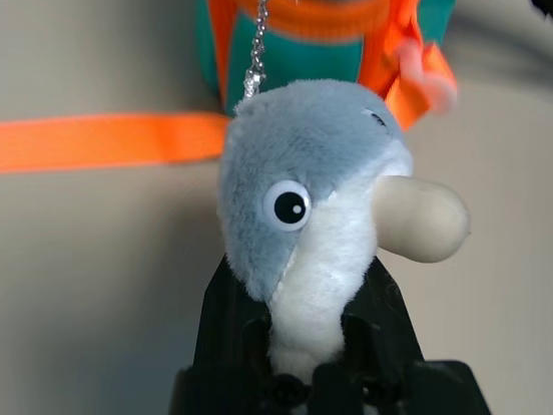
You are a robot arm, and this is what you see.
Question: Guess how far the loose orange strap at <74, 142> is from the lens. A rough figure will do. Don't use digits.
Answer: Twenty centimetres.

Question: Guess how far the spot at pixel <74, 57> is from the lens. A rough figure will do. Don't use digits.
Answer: Twenty-three centimetres.

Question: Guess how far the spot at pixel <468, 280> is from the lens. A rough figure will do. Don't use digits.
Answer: Twenty-three centimetres.

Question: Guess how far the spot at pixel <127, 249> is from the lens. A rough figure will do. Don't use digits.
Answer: Eighteen centimetres.

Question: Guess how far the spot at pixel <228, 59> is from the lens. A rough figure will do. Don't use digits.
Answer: Seventeen centimetres.

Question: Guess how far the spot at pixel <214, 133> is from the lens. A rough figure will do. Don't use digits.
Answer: Twenty-one centimetres.

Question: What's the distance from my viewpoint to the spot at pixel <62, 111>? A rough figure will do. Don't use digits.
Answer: Twenty-one centimetres.

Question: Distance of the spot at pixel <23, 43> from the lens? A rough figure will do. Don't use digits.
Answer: Twenty-two centimetres.

